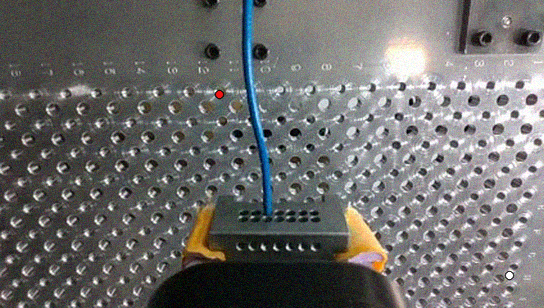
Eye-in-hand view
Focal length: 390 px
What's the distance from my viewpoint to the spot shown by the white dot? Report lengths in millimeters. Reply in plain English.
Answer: The estimated depth of the spot shown by the white dot from the camera is 304 millimeters.
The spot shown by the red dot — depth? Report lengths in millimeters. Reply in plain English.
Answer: The distance between the lens and the spot shown by the red dot is 257 millimeters.
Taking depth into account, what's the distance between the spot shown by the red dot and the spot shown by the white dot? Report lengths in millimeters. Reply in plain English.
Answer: The distance from the spot shown by the red dot to the spot shown by the white dot is 263 millimeters.
